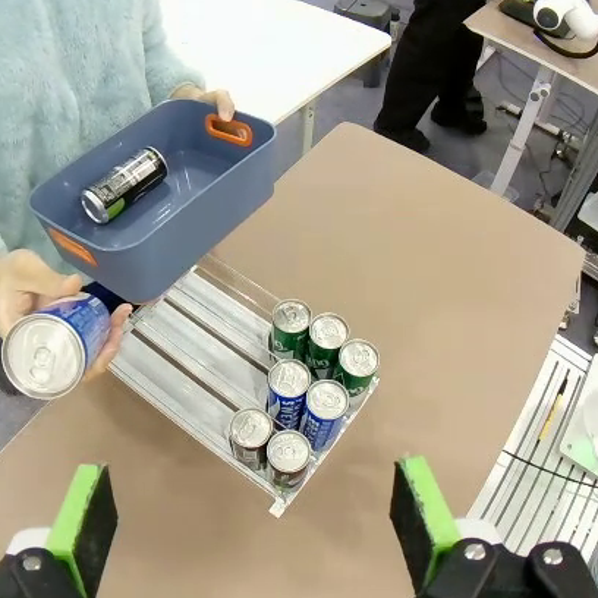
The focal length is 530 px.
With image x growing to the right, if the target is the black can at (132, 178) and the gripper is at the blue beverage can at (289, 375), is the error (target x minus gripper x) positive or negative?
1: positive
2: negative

2

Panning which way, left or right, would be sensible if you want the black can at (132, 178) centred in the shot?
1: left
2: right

1

